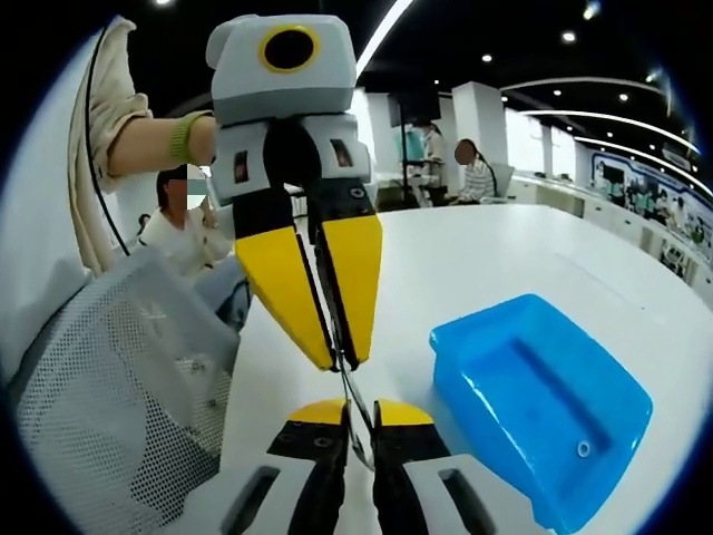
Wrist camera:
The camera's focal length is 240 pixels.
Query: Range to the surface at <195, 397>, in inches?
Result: 6.4 in.
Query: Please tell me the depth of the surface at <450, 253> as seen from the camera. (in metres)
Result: 0.395 m.
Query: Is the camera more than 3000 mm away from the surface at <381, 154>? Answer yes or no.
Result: Yes.
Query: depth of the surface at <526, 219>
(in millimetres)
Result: 592 mm.
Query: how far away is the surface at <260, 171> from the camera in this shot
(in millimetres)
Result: 81 mm.
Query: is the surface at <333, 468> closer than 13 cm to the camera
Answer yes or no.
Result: Yes.
